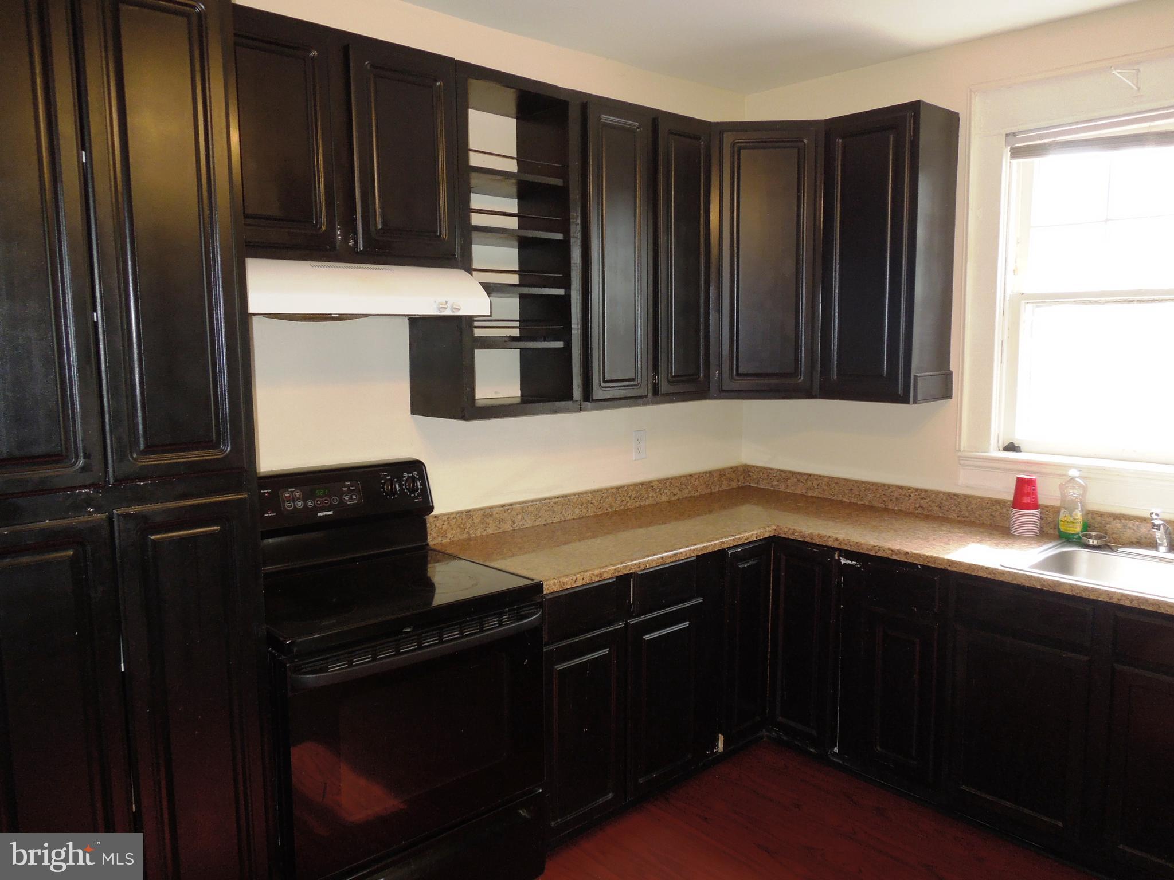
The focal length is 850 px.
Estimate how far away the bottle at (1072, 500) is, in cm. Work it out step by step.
Endpoints: (1072, 468), (1072, 541)
Actual size ≈ 25.0 cm
Size in pixels = 541 - 468 = 73 px
Depth = focal length × actual size / size in pixels = 850 × 25.0 / 73 = 291.1 cm
